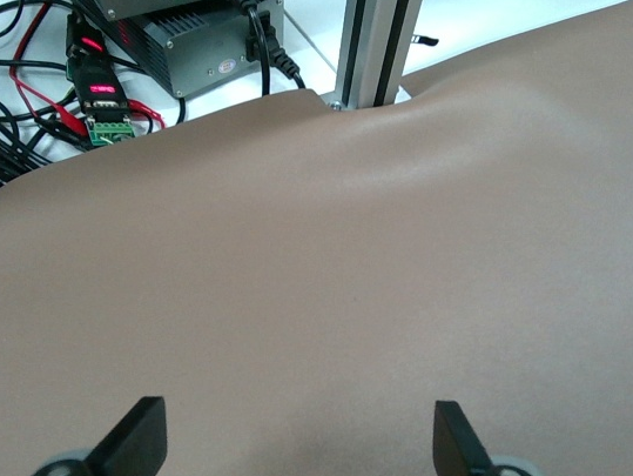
Operator: Compared with the point at <577, 119>, is the point at <135, 436> farther from the camera?
Robot: no
Operator: how about the point at <345, 301>, is it farther than 40 centimetres from the camera
Robot: no
Operator: When you look at this picture and think about how far things are from the camera, which would you say is nearer, the point at <246, 343> or the point at <429, 169>? Answer in a sentence.
Robot: Comparing the point at <246, 343> with the point at <429, 169>, the nearer to the camera is the point at <246, 343>.
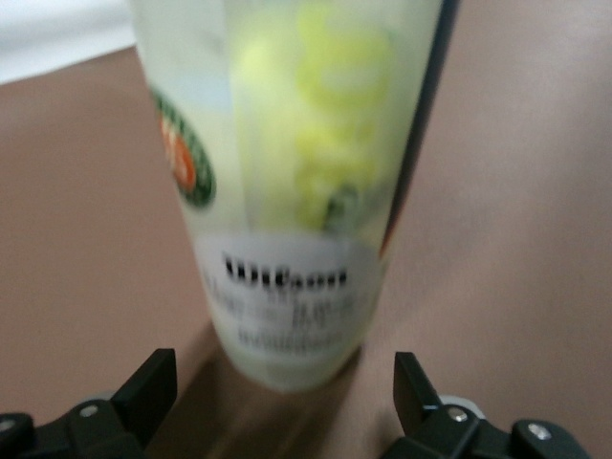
Operator: Compared with the point at <404, 168>, is the point at <289, 356> farther from the camera?
Robot: yes
Operator: how about the point at <592, 208>, is it farther than 40 centimetres from the camera
Robot: no
Operator: When you look at this picture and think about how far things are from the camera, which would you say is nearer, the point at <400, 38> or the point at <257, 383>? Answer in a sentence.
Robot: Comparing the point at <400, 38> with the point at <257, 383>, the nearer to the camera is the point at <400, 38>.
